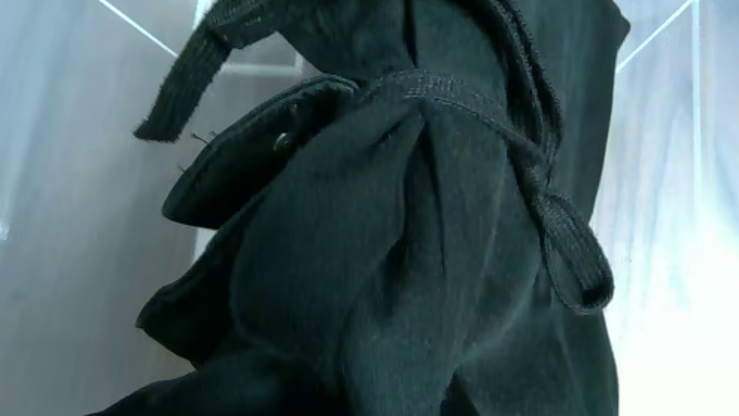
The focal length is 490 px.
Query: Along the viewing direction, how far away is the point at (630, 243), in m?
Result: 0.250
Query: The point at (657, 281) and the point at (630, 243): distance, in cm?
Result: 2.3
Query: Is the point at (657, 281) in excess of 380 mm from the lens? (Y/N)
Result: N
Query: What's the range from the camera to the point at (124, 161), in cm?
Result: 30.0
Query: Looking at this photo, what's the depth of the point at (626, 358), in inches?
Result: 9.3
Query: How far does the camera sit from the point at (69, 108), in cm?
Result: 31.8
